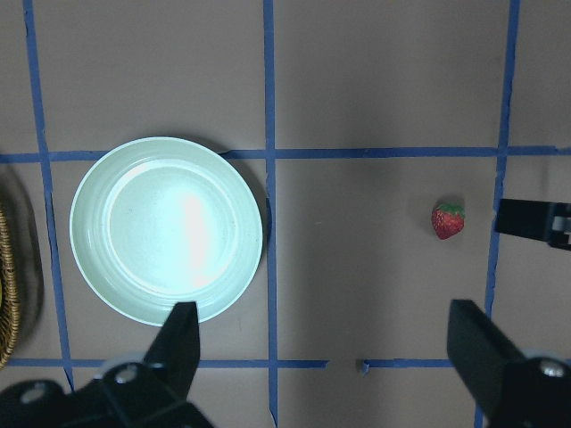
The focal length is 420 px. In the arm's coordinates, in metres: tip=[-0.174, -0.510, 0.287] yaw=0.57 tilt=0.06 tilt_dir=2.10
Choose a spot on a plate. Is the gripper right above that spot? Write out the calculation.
Plate: pixel (165, 223)
Spot straight below the gripper: (309, 208)
Error right in the image ≈ -0.152 m
Error up in the image ≈ -0.013 m
Image right, in the arm's axes = (cos(yaw), sin(yaw)) = (cos(0.57), sin(0.57)) = (0.842, 0.540)
Image up, in the arm's axes = (-sin(yaw), cos(yaw)) = (-0.540, 0.842)
Move = error right × image right + error up × image up = -0.152 × (0.842, 0.540) + (-0.013) × (-0.540, 0.842) = (-0.121, -0.093) m
New position = tip + move = (-0.174, -0.510) + (-0.121, -0.093) = (-0.295, -0.603) m
Distance to move = √((-0.121)² + (-0.093)²) = 0.153 m
Lined up (within 0.02 m)? 0.153 ≥ 0.02, so no
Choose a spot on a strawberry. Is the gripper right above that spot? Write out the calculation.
Strawberry: pixel (447, 216)
Spot straight below the gripper: (309, 208)
Error right in the image ≈ 0.134 m
Error up in the image ≈ -0.005 m
Image right, in the arm's axes = (cos(yaw), sin(yaw)) = (cos(0.57), sin(0.57)) = (0.842, 0.540)
Image up, in the arm's axes = (-sin(yaw), cos(yaw)) = (-0.540, 0.842)
Move = error right × image right + error up × image up = 0.134 × (0.842, 0.540) + (-0.005) × (-0.540, 0.842) = (0.116, 0.068) m
New position = tip + move = (-0.174, -0.510) + (0.116, 0.068) = (-0.058, -0.442) m
Distance to move = √(0.116² + 0.068²) = 0.134 m
Lined up (within 0.02 m)? 0.134 ≥ 0.02, so no
